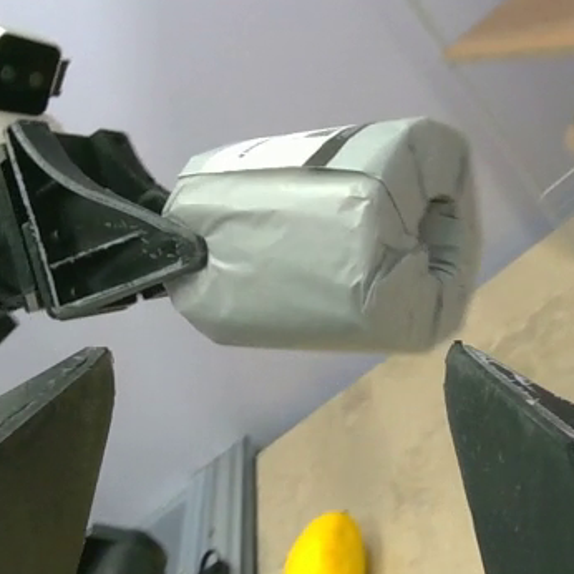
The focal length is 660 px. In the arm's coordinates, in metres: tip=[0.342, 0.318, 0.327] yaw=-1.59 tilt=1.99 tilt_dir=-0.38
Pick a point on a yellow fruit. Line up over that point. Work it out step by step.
Yellow fruit: at (325, 559)
Going straight down, the gripper lands: below the picture
Offset right in the picture: about -0.158 m
Offset up in the picture: about 0.262 m
Picture right, in the arm's axes = (cos(yaw), sin(yaw)) = (cos(-1.59), sin(-1.59)) = (-0.019, -1.000)
Picture up, in the arm's axes = (-sin(yaw), cos(yaw)) = (1.000, -0.019)
Move = offset right * picture right + offset up * picture up = -0.158 * (-0.019, -1.000) + 0.262 * (1.000, -0.019) = (0.265, 0.153) m
Goal = tip + move = (0.342, 0.318) + (0.265, 0.153) = (0.607, 0.471) m
Length of the move = sqrt(0.265^2 + 0.153^2) = 0.306 m
Lined up before moving (within 0.02 m)? 0.306 >= 0.02, so no
